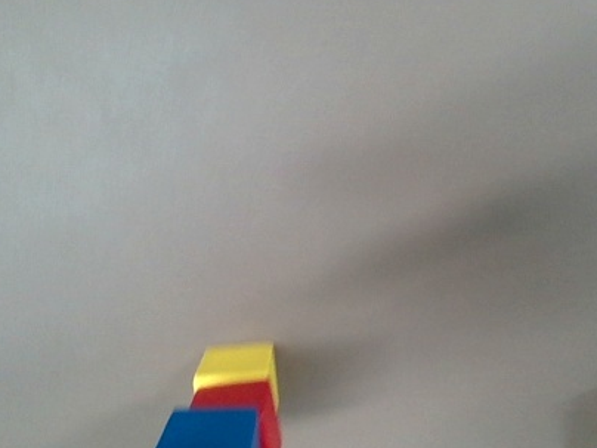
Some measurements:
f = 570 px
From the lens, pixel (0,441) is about 44 cm away.
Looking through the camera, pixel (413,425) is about 43 cm away.
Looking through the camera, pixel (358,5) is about 36 cm away.
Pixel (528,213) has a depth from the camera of 39 cm.
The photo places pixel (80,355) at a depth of 42 cm.
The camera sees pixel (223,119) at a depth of 38 cm.
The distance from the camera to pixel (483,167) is 38 cm.
